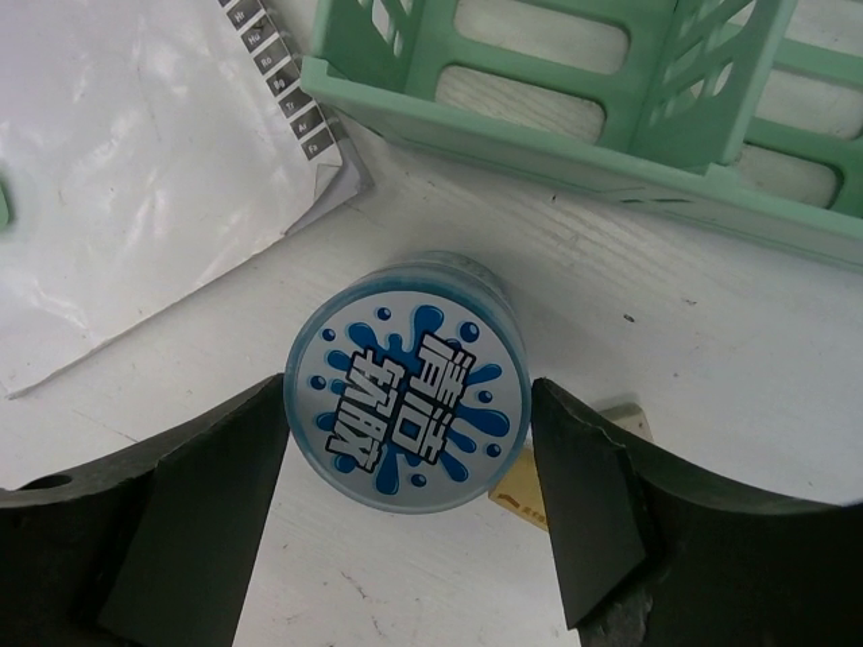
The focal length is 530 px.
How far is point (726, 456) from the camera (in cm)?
19.9
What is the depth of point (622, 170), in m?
0.100
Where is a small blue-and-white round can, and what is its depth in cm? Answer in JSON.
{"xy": [409, 384], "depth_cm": 12.9}
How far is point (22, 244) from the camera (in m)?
0.203
